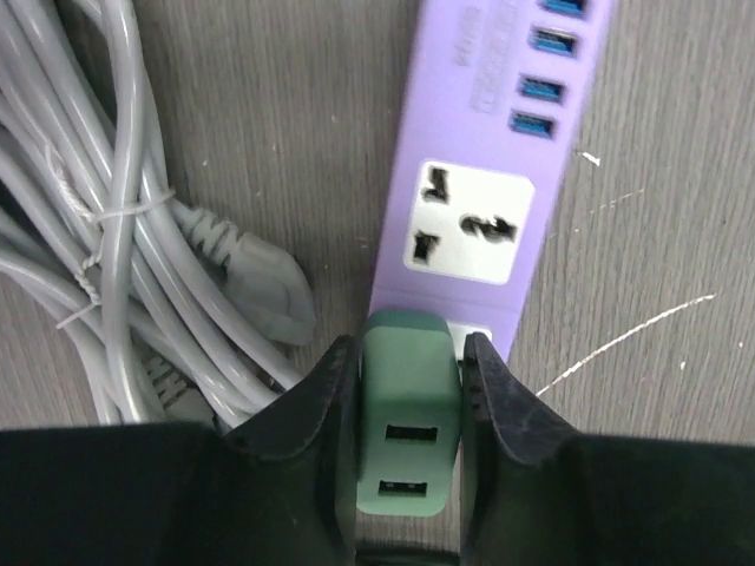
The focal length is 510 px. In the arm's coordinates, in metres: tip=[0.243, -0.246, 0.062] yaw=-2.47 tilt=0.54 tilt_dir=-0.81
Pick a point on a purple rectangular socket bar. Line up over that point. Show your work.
Purple rectangular socket bar: pixel (505, 52)
Going straight down, the gripper lands at: (407, 347)
Error right in the image ~ 0.026 m
Error up in the image ~ 0.081 m
Image right, in the arm's axes = (cos(yaw), sin(yaw)) = (cos(-2.47), sin(-2.47)) = (-0.783, -0.622)
Image up, in the arm's axes = (-sin(yaw), cos(yaw)) = (0.622, -0.783)
Move = error right * image right + error up * image up = 0.026 * (-0.783, -0.622) + 0.081 * (0.622, -0.783) = (0.030, -0.080) m
Goal = tip + move = (0.243, -0.246) + (0.030, -0.080) = (0.273, -0.326) m
Length of the move = sqrt(0.030**2 + (-0.080)**2) = 0.085 m
Lined up already (within 0.02 m)? 0.085 >= 0.02, so no
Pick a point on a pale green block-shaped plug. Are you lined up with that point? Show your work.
Pale green block-shaped plug: pixel (411, 386)
Going straight down, the gripper lands at: (407, 347)
Error right in the image ~ 0.004 m
Error up in the image ~ 0.006 m, ignoring height (the point only appears below the landing spot because of the viewpoint)
Image right, in the arm's axes = (cos(yaw), sin(yaw)) = (cos(-2.47), sin(-2.47)) = (-0.783, -0.622)
Image up, in the arm's axes = (-sin(yaw), cos(yaw)) = (0.622, -0.783)
Move = error right * image right + error up * image up = 0.004 * (-0.783, -0.622) + 0.006 * (0.622, -0.783) = (0.001, -0.007) m
Goal = tip + move = (0.243, -0.246) + (0.001, -0.007) = (0.244, -0.253) m
Length of the move = sqrt(0.001**2 + (-0.007)**2) = 0.007 m
Lined up (within 0.02 m)? 0.007 < 0.02, so yes
